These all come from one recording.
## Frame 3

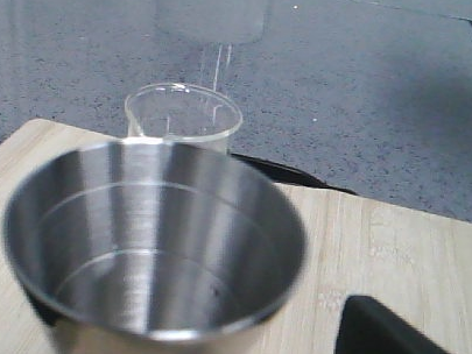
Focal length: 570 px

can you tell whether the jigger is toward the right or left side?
left
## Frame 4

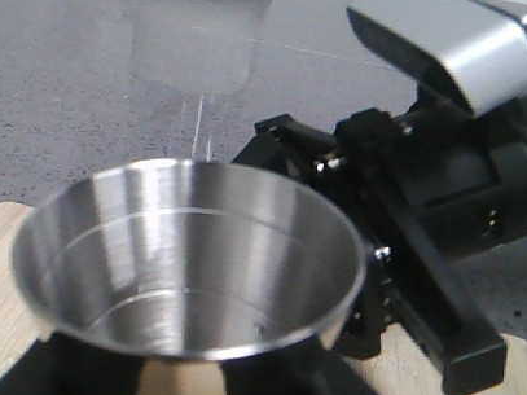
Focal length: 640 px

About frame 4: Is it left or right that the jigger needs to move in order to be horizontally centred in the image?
right
